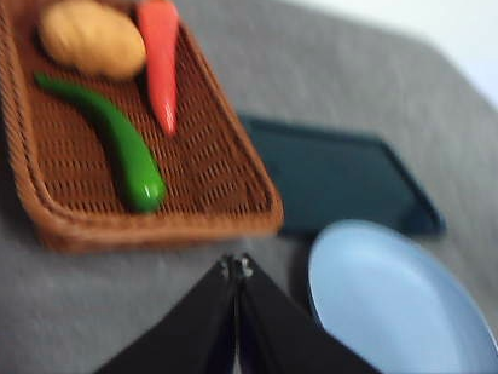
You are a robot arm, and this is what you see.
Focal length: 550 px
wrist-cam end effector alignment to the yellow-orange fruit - 122 mm left, 7 mm up
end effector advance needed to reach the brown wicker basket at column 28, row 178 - 184 mm
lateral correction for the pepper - left
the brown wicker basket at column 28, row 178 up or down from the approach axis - down
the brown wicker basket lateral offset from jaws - 122 mm left
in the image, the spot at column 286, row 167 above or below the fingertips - above
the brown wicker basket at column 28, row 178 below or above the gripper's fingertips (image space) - above
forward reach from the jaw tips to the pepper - 294 mm
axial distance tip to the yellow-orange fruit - 359 mm
